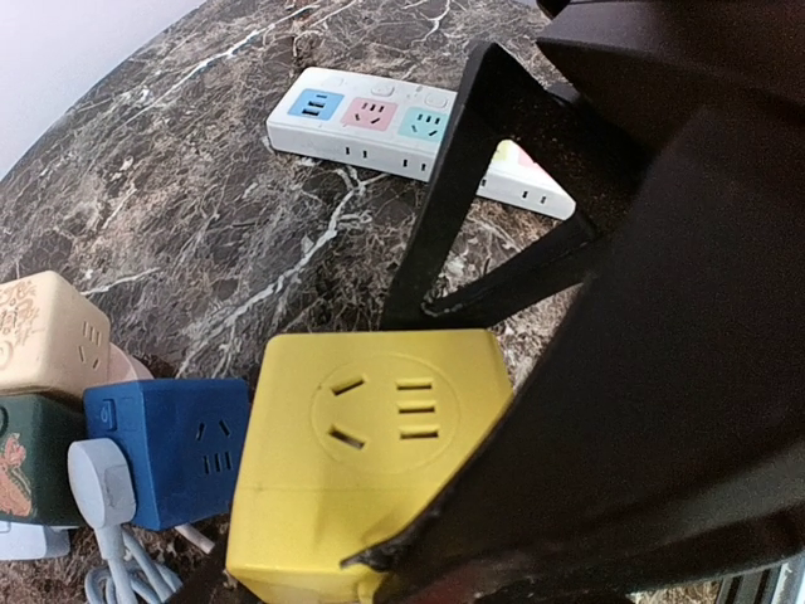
Query: If the beige cube seen at (x=54, y=332)'s image x-coordinate (increasing rightward) were mistakenly reported using the blue adapter's, would the value be too small or too large?
Result: too large
Query: A shout from the camera bounces off each object. Which of the yellow cube seen at (x=367, y=420) or the blue adapter sends its echo back quicker?
Result: the yellow cube
Query: Seen from the wrist camera, if the gripper carried a box over to the blue adapter, which way would the gripper move, left or right?
Result: left
Query: From the camera's viewpoint, would 'go right of the beige cube seen at (x=54, y=332)' be a good hint for finding the yellow cube seen at (x=367, y=420)?
Result: yes
Query: Scanning upward from the bottom edge of the image, which of the blue adapter or the beige cube seen at (x=54, y=332) do you hit first?
Result: the blue adapter
Query: If pixel size alone were used to judge real size, would that method overestimate or underestimate the yellow cube seen at (x=367, y=420) relative to the beige cube seen at (x=54, y=332)?
Result: overestimate
